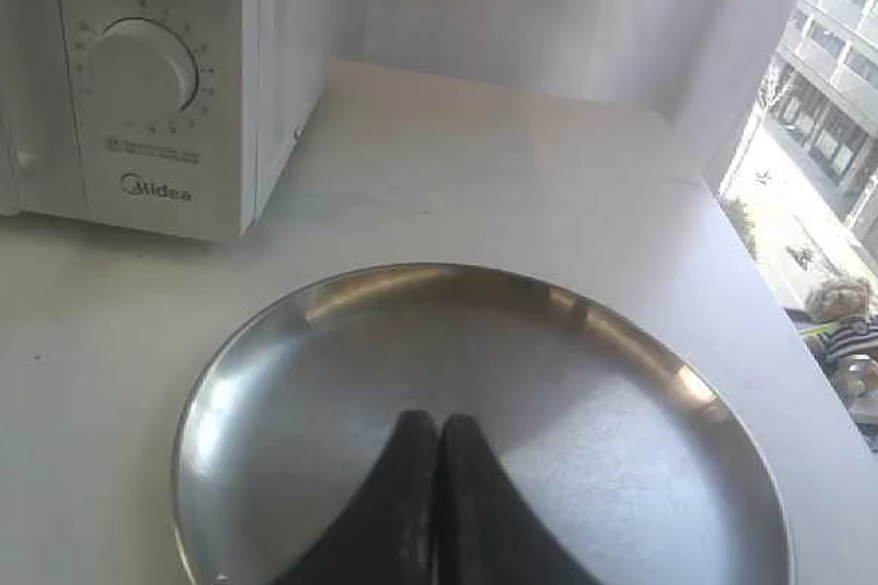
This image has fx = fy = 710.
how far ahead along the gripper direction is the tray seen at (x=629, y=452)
7.5 in.
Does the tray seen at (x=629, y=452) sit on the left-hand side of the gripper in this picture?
No.
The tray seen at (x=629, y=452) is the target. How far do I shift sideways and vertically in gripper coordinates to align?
Right by 3.7 in, then down by 5.0 in.
